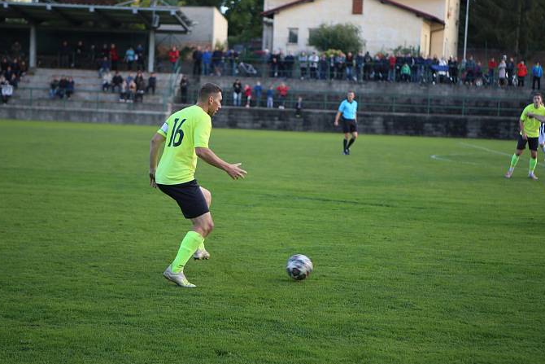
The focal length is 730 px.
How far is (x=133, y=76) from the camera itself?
41806 mm

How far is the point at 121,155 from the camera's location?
1910 centimetres

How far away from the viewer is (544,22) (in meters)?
59.3

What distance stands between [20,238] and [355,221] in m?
4.43

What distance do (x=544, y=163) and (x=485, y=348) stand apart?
58.0 feet

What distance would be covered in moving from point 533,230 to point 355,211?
2599mm

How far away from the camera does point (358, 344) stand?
4951 mm

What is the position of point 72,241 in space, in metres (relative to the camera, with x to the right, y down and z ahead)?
(-2.28, 0.68, 8.29)

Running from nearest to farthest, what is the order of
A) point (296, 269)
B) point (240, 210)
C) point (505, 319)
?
point (505, 319), point (296, 269), point (240, 210)

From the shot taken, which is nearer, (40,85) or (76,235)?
(76,235)

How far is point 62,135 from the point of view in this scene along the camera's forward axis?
25.6 metres

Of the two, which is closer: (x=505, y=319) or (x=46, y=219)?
(x=505, y=319)

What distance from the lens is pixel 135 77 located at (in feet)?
133

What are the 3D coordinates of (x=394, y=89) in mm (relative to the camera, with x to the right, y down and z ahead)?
(6596, -4984, 39335)

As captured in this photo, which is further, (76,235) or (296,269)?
(76,235)

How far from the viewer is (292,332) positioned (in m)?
5.19

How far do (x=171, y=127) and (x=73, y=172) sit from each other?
8.93 m

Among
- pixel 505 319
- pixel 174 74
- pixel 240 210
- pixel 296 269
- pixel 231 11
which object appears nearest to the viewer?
pixel 505 319

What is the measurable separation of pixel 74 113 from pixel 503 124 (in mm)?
20868

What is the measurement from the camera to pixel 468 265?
24.5 ft

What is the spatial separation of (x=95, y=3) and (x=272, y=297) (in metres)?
55.6

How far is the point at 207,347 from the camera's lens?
4845 mm

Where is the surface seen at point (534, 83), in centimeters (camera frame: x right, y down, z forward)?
(1371, -516, 3795)
